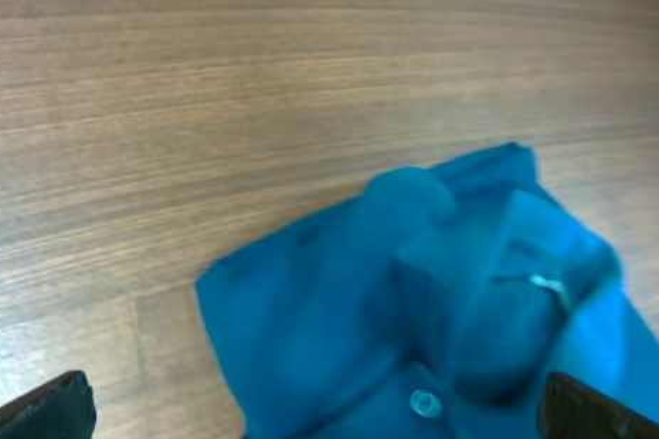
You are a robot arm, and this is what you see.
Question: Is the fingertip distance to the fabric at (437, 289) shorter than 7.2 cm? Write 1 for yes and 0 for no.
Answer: 0

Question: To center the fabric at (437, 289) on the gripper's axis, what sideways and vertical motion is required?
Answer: 5.8 cm right and 5.2 cm down

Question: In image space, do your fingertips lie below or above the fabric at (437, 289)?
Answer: below

